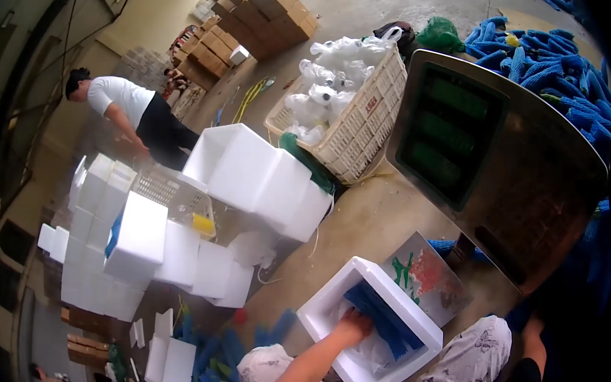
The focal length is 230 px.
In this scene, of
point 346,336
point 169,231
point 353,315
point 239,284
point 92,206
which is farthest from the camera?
point 92,206

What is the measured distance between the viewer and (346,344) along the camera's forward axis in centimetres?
44.6

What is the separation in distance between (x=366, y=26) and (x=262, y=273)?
182.3 centimetres

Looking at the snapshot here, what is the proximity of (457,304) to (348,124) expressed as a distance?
669 mm

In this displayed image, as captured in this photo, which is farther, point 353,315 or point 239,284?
point 239,284

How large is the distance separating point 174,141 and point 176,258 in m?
0.842

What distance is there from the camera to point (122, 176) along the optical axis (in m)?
1.293

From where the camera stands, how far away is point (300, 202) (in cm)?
81.4

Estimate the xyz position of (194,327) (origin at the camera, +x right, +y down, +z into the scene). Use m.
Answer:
(-0.618, 0.804, 1.003)

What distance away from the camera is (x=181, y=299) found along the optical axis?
1.221 meters

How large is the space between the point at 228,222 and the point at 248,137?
948 mm

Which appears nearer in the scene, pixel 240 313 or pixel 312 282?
pixel 312 282

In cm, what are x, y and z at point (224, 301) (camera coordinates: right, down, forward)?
(-34.4, 49.4, 85.6)

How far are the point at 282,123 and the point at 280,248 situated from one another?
0.571 metres

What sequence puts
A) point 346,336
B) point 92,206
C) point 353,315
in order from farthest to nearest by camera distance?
point 92,206 > point 353,315 > point 346,336

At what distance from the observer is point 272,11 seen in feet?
4.692

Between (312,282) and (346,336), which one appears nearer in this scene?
(346,336)

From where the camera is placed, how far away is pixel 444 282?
0.503 m

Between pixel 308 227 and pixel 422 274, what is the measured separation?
0.473 m

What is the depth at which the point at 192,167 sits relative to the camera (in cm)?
75.6

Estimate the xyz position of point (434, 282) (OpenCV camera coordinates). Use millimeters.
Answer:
(371, 260, 521)

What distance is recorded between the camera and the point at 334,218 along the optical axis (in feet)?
2.913

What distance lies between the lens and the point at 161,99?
1115 millimetres
